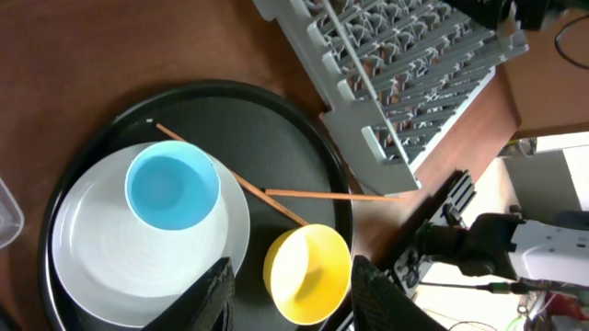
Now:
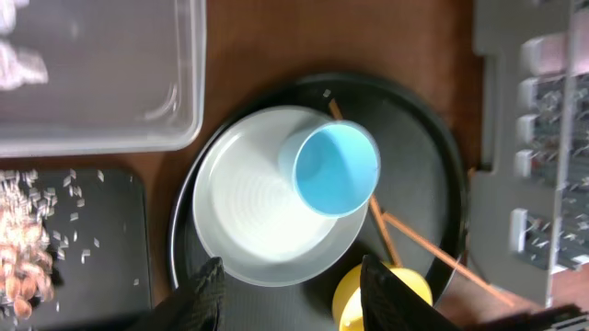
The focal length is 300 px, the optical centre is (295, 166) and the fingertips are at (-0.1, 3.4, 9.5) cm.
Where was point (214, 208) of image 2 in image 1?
[96, 278]
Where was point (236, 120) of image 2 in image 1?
[66, 190]
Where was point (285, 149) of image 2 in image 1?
[125, 192]
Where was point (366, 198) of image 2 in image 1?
[218, 193]
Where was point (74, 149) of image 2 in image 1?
out of view
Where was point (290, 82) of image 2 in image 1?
[106, 124]
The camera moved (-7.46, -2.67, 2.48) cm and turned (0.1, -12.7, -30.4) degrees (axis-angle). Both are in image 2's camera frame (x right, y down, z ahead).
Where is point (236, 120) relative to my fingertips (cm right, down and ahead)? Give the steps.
Same point in image 1: (66, 190)
Lens distortion: small
Without the rotation = (66, 190) rotated by (-0.1, 12.7, 30.4) degrees = (171, 99)
Disparity in x = 171 - 236 = -65 px
Pixels from centre = 171 - 295 = -124 px
Depth = (focal length * move right - pixels from centre * move ahead) / disparity = (300 * (-7.46) - (-124) * 2.48) / (-65) = (-2238 - (-307.52)) / (-65) = -1930.48 / (-65) = 29.7 cm
Right of the camera = (x - centre x) * depth / focal length = (236 - 295) * 29.7 / 300 = -5.8 cm
Down from the camera = (y - centre y) * depth / focal length = (120 - 166) * 29.7 / 300 = -4.6 cm
Offset = (right, down, depth) - fingertips = (-5.8, -4.6, 29.7) - (-0.1, 3.4, 9.5) = (-5.7, -8.0, 20.2) cm
Between the fingers? no
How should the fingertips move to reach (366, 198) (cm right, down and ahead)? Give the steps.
Same point in image 1: (218, 193)
Lens distortion: small
Without the rotation = (218, 193) rotated by (-0.1, 12.7, 30.4) degrees = (280, 168)
Disparity in x = 280 - 366 = -86 px
Pixels from centre = 280 - 295 = -15 px
Depth = (focal length * move right - pixels from centre * move ahead) / disparity = (300 * (-7.46) - (-15) * 2.48) / (-86) = (-2238 - (-37.2)) / (-86) = -2200.8 / (-86) = 25.6 cm
Right of the camera = (x - centre x) * depth / focal length = (366 - 295) * 25.6 / 300 = 6.1 cm
Down from the camera = (y - centre y) * depth / focal length = (198 - 166) * 25.6 / 300 = 2.7 cm
Offset = (right, down, depth) - fingertips = (6.1, 2.7, 25.6) - (-0.1, 3.4, 9.5) = (6.2, -0.7, 16.1) cm
Between the fingers? no
